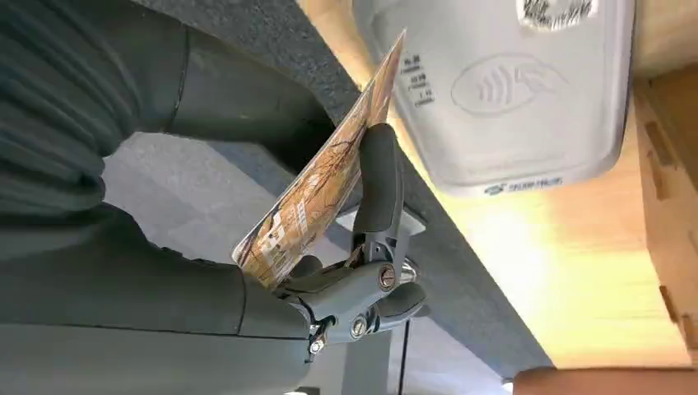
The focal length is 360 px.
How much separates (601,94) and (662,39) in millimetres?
42

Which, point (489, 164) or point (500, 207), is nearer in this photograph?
point (489, 164)

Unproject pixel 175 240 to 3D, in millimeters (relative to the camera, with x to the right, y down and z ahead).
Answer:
(-1089, 256, 2224)

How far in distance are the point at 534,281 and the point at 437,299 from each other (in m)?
2.043

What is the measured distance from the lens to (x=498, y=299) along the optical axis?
208.7cm

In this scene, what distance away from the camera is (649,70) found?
0.154 metres

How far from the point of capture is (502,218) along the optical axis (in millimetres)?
248

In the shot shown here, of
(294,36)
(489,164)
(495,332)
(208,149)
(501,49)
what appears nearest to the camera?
(501,49)

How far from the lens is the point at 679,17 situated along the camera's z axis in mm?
137

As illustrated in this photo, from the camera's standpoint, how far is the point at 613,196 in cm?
21.1

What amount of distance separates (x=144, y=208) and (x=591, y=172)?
85.47 inches

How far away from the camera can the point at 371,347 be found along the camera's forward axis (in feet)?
4.095

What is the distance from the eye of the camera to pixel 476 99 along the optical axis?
0.481ft

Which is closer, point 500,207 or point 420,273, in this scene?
point 500,207

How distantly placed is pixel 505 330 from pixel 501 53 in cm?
272.4

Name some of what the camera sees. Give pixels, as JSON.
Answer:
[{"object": "card", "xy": [325, 177]}]

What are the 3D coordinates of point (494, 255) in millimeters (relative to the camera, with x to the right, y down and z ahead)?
(118, 45, 289)

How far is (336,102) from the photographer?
114.2 centimetres
